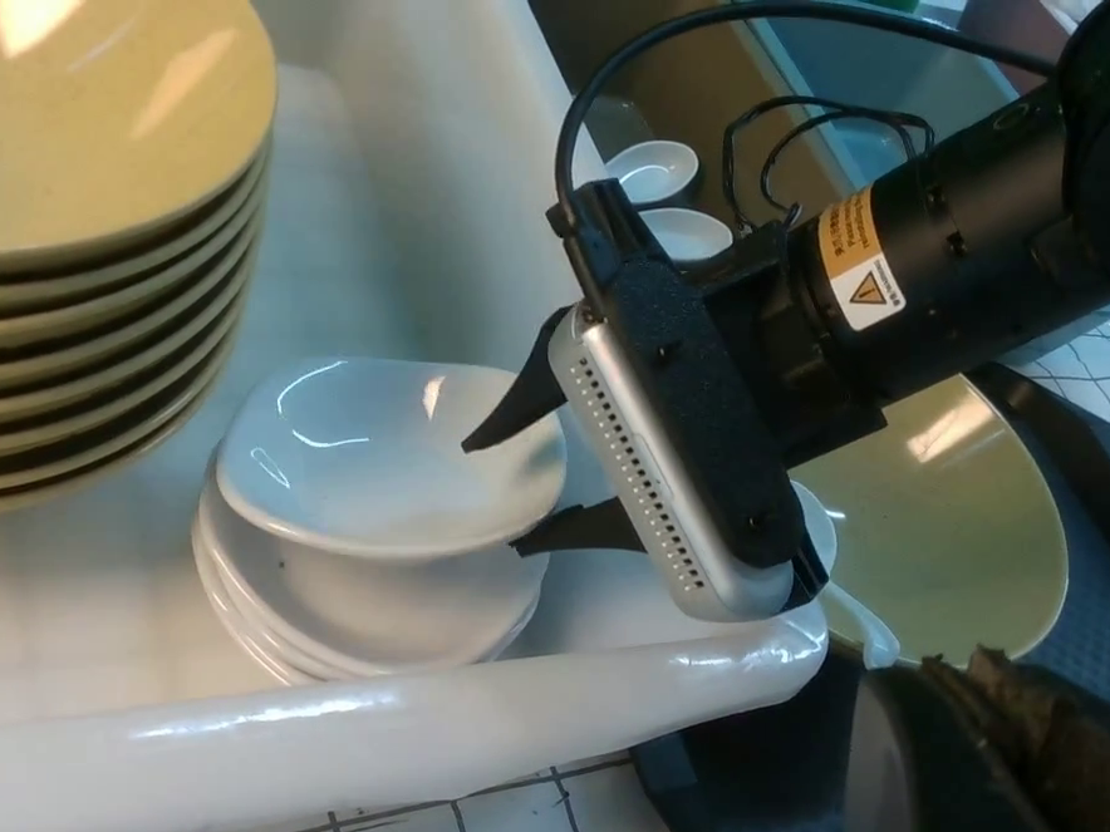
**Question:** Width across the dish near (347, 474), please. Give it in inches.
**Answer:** The breadth of the dish near (347, 474) is about 5.1in.

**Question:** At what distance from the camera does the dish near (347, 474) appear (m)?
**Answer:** The depth of the dish near (347, 474) is 0.428m.

